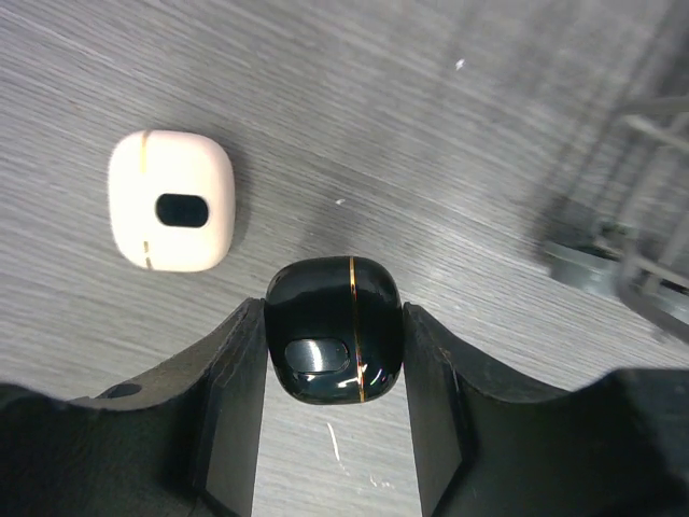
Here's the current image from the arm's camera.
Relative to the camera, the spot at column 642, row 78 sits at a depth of 174 mm.
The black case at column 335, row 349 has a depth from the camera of 132 mm.
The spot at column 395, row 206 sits 182 mm from the camera.
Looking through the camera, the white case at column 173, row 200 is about 150 mm away.
